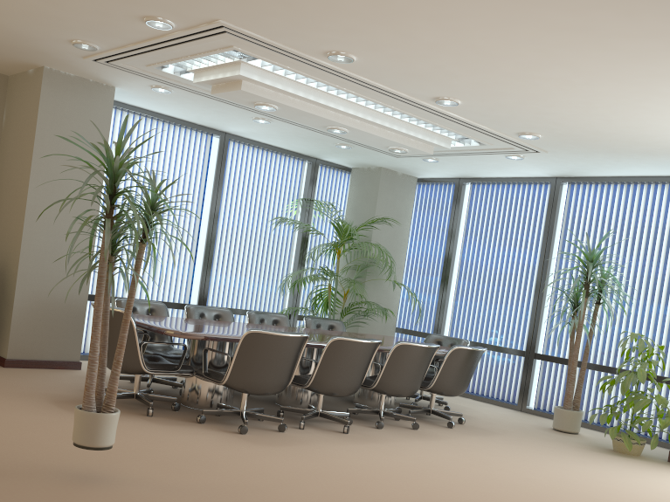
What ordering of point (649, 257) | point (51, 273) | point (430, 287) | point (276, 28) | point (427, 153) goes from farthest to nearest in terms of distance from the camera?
1. point (430, 287)
2. point (649, 257)
3. point (427, 153)
4. point (51, 273)
5. point (276, 28)

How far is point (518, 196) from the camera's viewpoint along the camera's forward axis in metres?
10.6

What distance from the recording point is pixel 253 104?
287 inches

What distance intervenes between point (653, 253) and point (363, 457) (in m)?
5.08

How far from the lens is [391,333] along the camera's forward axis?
37.8ft

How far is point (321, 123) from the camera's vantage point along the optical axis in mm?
7768

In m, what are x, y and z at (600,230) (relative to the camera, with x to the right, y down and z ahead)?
(3.24, -0.23, 9.66)

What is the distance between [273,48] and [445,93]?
1.61 meters

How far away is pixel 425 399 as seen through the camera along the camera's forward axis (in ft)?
30.0

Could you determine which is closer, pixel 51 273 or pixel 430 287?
pixel 51 273

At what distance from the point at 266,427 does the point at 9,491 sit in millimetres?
2896

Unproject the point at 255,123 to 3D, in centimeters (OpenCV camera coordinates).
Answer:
(-94, -150, 917)

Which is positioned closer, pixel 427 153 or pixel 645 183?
pixel 427 153

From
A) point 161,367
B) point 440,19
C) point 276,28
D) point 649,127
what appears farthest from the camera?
point 649,127

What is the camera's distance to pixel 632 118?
6.80 m

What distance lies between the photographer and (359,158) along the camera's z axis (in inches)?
420

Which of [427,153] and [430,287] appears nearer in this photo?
[427,153]

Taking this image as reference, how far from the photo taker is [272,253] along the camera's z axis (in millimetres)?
10870

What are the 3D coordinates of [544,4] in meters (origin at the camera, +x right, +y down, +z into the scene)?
(1.19, -1.40, 4.59)

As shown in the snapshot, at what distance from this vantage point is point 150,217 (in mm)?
4299

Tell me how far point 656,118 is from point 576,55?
5.59ft

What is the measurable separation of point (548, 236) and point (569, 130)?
2.76 meters

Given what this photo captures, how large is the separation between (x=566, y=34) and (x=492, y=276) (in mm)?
5978
